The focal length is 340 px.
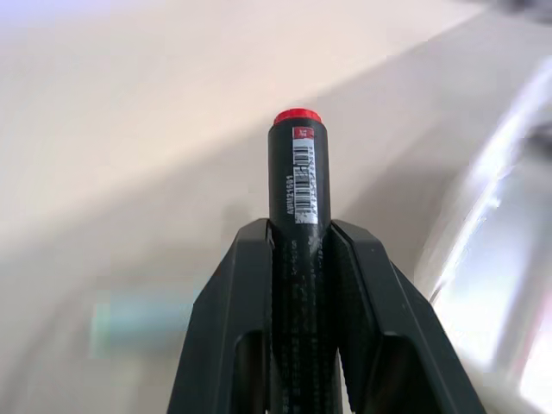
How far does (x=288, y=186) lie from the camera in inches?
3.57

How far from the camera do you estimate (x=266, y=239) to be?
0.076 meters

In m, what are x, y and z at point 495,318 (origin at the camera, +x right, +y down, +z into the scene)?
(0.106, 0.054, 0.163)

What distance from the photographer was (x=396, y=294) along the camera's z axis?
0.062 meters

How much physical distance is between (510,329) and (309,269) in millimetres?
139

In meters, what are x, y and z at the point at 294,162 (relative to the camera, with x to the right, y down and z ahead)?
(0.005, -0.012, 0.094)

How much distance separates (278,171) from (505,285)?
0.151 metres

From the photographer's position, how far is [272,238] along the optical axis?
0.086m

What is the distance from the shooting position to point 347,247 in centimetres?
7.2

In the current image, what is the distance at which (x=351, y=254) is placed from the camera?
0.070m

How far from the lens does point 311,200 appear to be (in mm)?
88

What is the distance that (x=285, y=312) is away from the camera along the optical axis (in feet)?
0.250

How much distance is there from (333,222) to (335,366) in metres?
0.035

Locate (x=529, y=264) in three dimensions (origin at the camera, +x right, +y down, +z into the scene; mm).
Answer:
(137, 31, 183)

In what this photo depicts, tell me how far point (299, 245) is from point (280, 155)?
0.028 meters

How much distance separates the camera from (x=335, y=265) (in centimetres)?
8.0

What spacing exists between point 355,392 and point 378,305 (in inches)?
0.71
